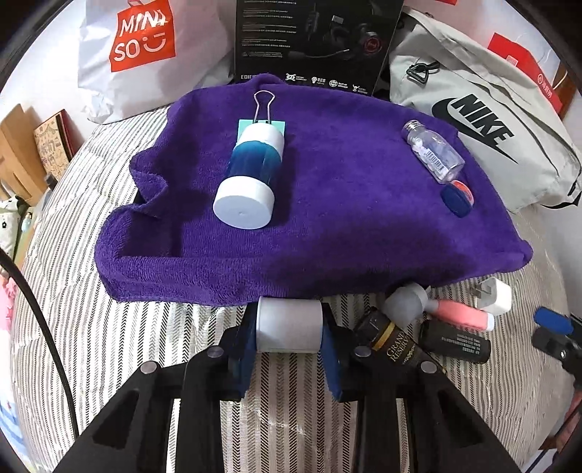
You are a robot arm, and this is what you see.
**Question:** Would the small white cylinder make it through a 7.1 cm-wide passage?
Options: No | Yes
**Answer:** Yes

**Question:** Compare the depth of the small blue-capped jar and the blue-and-white bottle. Which is farther?
Options: the small blue-capped jar | the blue-and-white bottle
**Answer:** the small blue-capped jar

**Question:** What depth does the camera see the purple towel at?
Options: 15.0 cm | 26.0 cm
**Answer:** 15.0 cm

